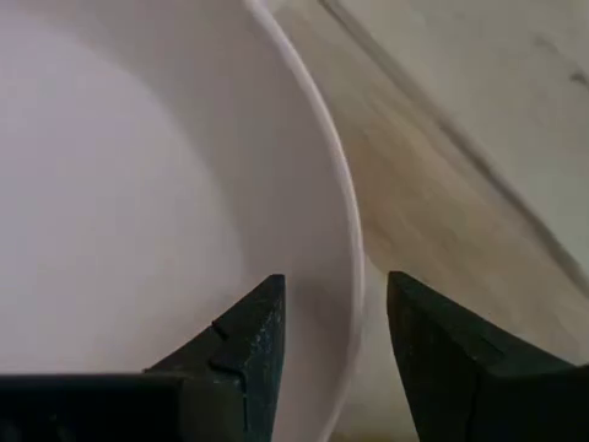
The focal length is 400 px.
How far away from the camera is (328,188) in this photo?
0.103m

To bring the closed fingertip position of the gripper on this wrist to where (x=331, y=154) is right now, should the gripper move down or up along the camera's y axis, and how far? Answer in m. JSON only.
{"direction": "up", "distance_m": 0.036}

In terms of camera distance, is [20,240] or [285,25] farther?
[20,240]

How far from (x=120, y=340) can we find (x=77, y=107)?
0.251ft

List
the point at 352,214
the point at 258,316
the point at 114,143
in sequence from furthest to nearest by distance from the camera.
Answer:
1. the point at 114,143
2. the point at 352,214
3. the point at 258,316

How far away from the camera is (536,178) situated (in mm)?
106

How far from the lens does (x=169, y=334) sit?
131 millimetres

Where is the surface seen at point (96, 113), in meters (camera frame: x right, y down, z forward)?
(-0.060, -0.033, 0.121)

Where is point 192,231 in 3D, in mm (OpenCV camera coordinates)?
(-32, 3, 124)

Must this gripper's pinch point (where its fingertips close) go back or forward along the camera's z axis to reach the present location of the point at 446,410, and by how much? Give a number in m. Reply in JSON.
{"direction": "back", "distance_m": 0.038}

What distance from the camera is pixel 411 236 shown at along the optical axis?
0.372 feet

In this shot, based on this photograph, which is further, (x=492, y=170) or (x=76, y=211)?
(x=76, y=211)

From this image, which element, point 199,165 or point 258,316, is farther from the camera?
point 199,165

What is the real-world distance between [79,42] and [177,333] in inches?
3.70

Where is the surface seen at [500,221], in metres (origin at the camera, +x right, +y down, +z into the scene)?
(0.057, 0.000, 0.109)

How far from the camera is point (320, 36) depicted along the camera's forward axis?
10.9 cm

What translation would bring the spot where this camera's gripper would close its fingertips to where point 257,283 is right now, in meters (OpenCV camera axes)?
(-0.023, 0.000, 0.012)

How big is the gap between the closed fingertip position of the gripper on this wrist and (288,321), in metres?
0.017

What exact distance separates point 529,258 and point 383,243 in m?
0.040

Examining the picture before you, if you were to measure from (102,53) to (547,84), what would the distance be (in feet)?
0.407

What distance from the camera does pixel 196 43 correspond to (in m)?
0.109

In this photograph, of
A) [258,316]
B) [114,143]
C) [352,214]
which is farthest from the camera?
[114,143]

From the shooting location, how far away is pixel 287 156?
107 millimetres

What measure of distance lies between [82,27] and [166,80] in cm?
2.9

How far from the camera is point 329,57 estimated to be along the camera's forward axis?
0.110 metres

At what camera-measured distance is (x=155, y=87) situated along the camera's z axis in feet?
0.384
